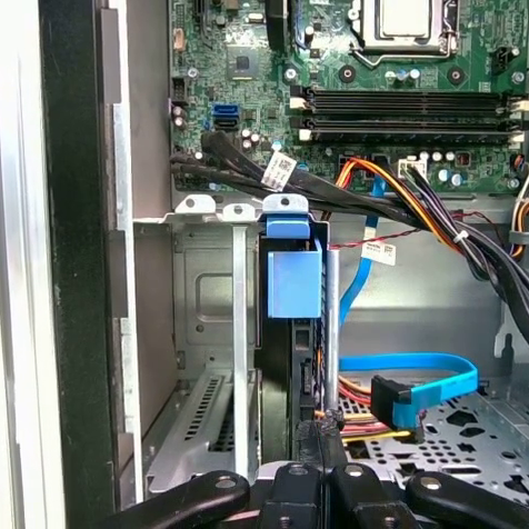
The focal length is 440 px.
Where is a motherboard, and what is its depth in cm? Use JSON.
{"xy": [400, 81], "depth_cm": 29.8}
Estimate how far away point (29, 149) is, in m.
0.32
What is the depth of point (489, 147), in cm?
30.6
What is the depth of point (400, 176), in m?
0.28
